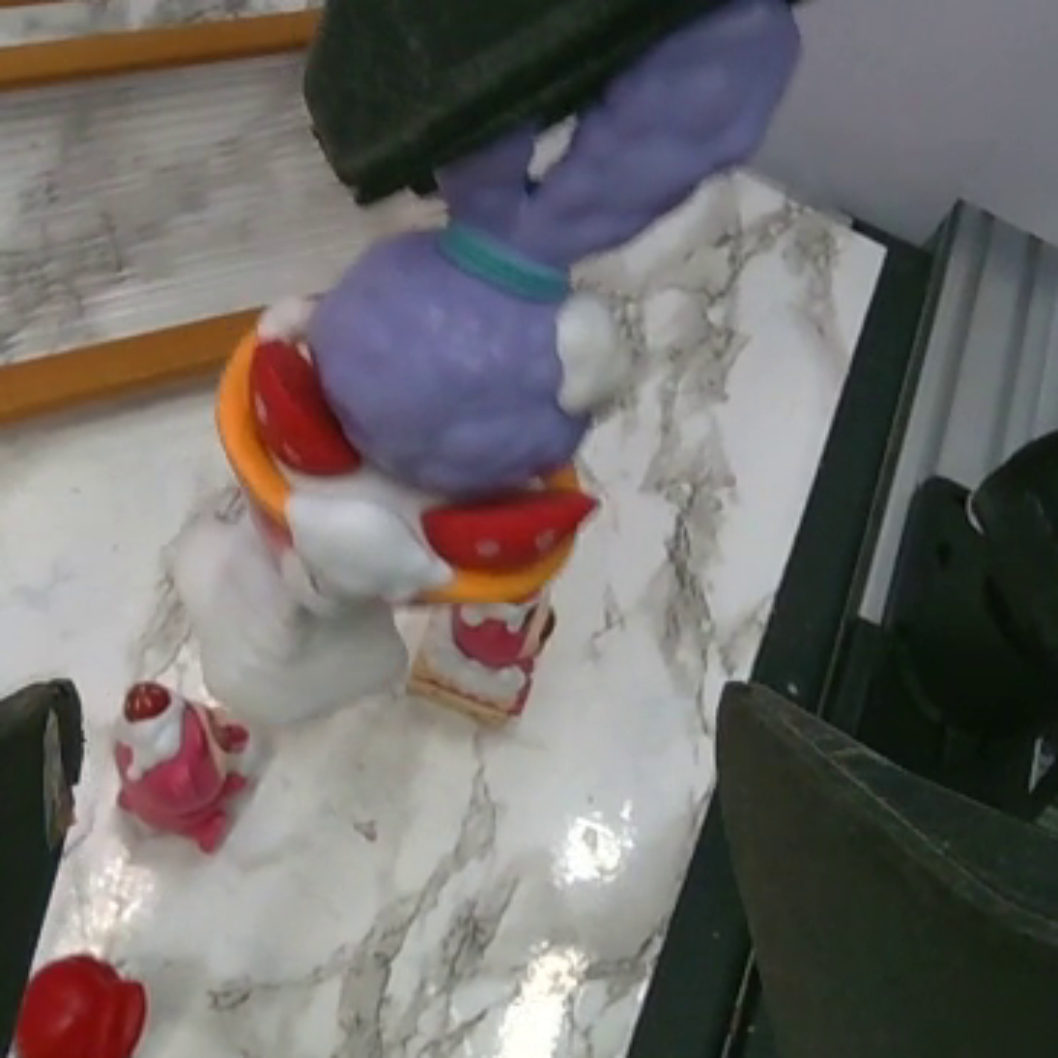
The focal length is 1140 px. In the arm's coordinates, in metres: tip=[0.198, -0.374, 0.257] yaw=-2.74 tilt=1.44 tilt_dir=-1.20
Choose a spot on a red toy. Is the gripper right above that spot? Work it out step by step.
Red toy: pixel (82, 1013)
Where the gripper would land: (253, 1038)
Gap right in the image ≈ -0.048 m
Gap up in the image ≈ -0.003 m
Image right, in the arm's axes = (cos(yaw), sin(yaw)) = (cos(-2.74), sin(-2.74)) = (-0.920, -0.391)
Image up, in the arm's axes = (-sin(yaw), cos(yaw)) = (0.391, -0.920)
Move = gap right × image right + gap up × image up = -0.048 × (-0.920, -0.391) + (-0.003) × (0.391, -0.920) = (0.043, 0.022) m
Goal = tip + move = (0.198, -0.374) + (0.043, 0.022) = (0.241, -0.352) m
Distance to move = √(0.043² + 0.022²) = 0.048 m
Lined up (within 0.02 m)? 0.048 ≥ 0.02, so no
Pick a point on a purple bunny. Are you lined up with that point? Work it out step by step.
Purple bunny: pixel (456, 352)
Where the gripper would land: (253, 1038)
Gap right in the image ≈ -0.002 m
Gap up in the image ≈ 0.024 m
Image right, in the arm's axes = (cos(yaw), sin(yaw)) = (cos(-2.74), sin(-2.74)) = (-0.920, -0.391)
Image up, in the arm's axes = (-sin(yaw), cos(yaw)) = (0.391, -0.920)
Move = gap right × image right + gap up × image up = -0.002 × (-0.920, -0.391) + 0.024 × (0.391, -0.920) = (0.011, -0.021) m
Goal = tip + move = (0.198, -0.374) + (0.011, -0.021) = (0.209, -0.395) m
Distance to move = √(0.011² + (-0.021)²) = 0.024 m
Lined up (within 0.02 m)? 0.024 ≥ 0.02, so no
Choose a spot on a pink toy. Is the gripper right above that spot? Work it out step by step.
Pink toy: pixel (181, 752)
Where the gripper would land: (253, 1038)
Gap right in the image ≈ -0.031 m
Gap up in the image ≈ 0.067 m
Image right, in the arm's axes = (cos(yaw), sin(yaw)) = (cos(-2.74), sin(-2.74)) = (-0.920, -0.391)
Image up, in the arm's axes = (-sin(yaw), cos(yaw)) = (0.391, -0.920)
Move = gap right × image right + gap up × image up = -0.031 × (-0.920, -0.391) + 0.067 × (0.391, -0.920) = (0.055, -0.050) m
Goal = tip + move = (0.198, -0.374) + (0.055, -0.050) = (0.253, -0.424) m
Distance to move = √(0.055² + (-0.050)²) = 0.074 m
Lined up (within 0.02 m)? 0.074 ≥ 0.02, so no
